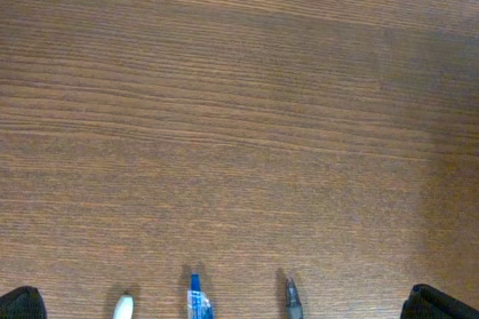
If the wrist camera were aimed at the white marker @ <122, 310>, which way should it pan to aim at the blue pen @ <199, 305>, left or right?
=> right
If the arm must stay on the far side of the white marker @ <122, 310> from the blue pen @ <199, 305>, which side of the white marker @ <122, 310> should it be on, left or right?
=> left
